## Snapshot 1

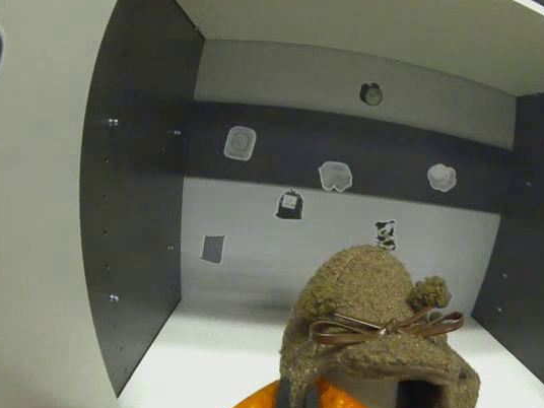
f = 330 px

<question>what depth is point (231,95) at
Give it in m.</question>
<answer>0.404 m</answer>
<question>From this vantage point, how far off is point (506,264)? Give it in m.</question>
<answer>0.396 m</answer>
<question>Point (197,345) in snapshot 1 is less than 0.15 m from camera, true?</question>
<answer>no</answer>
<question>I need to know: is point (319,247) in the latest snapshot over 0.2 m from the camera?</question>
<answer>yes</answer>
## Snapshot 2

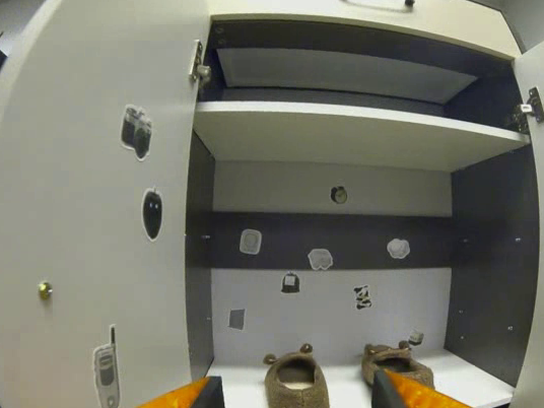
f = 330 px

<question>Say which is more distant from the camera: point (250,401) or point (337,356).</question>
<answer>point (337,356)</answer>
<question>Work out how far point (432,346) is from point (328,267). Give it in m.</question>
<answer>0.324 m</answer>
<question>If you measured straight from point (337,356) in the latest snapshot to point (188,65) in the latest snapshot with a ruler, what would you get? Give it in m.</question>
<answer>0.623 m</answer>
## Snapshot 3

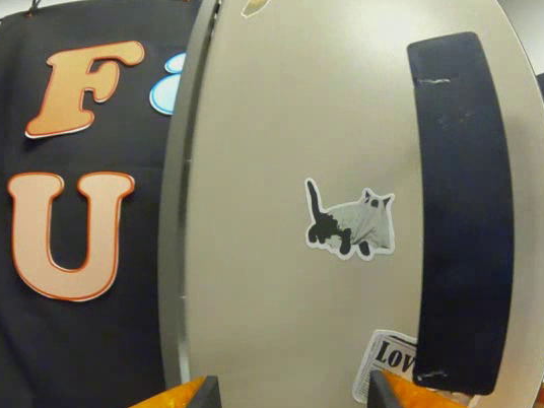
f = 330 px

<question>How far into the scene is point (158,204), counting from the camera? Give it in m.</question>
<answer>0.630 m</answer>
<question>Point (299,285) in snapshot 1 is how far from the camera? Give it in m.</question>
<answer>0.464 m</answer>
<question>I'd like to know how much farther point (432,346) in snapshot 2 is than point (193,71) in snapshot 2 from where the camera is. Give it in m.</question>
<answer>0.257 m</answer>
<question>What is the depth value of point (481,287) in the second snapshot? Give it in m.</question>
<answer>0.474 m</answer>
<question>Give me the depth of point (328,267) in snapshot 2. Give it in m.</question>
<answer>0.590 m</answer>
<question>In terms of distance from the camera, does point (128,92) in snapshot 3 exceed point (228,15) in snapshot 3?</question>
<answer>yes</answer>
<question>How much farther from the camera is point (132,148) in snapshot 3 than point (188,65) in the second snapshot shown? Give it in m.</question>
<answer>0.325 m</answer>
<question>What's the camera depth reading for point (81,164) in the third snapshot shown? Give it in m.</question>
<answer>0.602 m</answer>
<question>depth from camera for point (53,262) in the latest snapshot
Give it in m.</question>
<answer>0.560 m</answer>
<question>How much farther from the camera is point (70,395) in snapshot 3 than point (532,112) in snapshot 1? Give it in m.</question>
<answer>0.176 m</answer>
